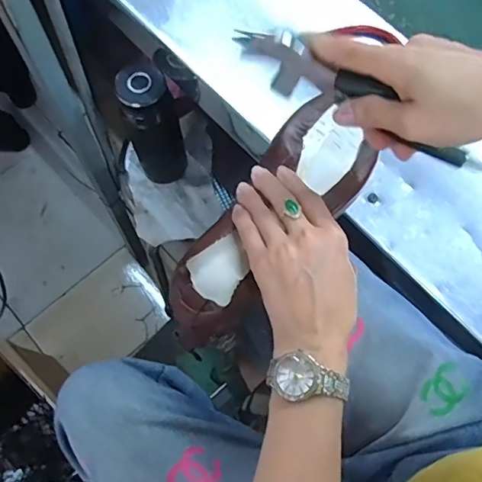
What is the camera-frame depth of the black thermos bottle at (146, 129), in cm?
73.8
